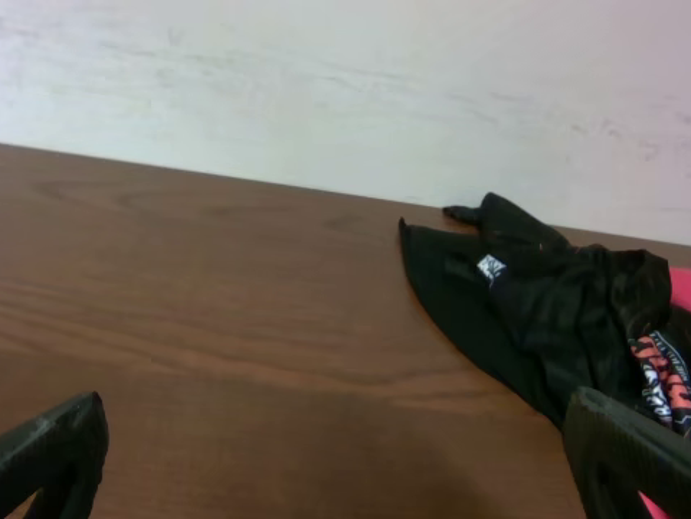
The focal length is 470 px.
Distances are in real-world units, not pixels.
A straight line from point (x=662, y=162) to point (x=434, y=441) would be 19.5 in long.
Between point (x=390, y=42) and point (x=434, y=441), the greater distance from the camera belongs to point (x=390, y=42).
The distance from the camera to point (x=543, y=436) is 12.5 in.
Point (x=183, y=418) sits 11.2 in from the camera.
The distance from point (x=183, y=418) to point (x=626, y=309) is 12.8 in.
